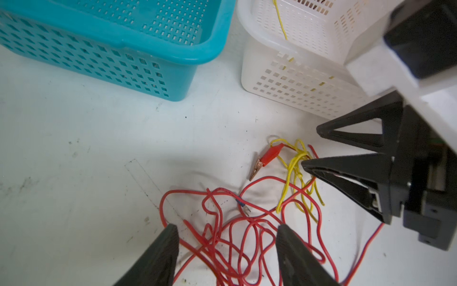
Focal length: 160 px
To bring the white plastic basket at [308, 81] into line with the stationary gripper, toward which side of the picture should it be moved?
left

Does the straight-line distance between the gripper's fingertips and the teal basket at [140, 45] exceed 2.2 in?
yes

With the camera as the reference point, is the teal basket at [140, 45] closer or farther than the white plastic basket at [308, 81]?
closer

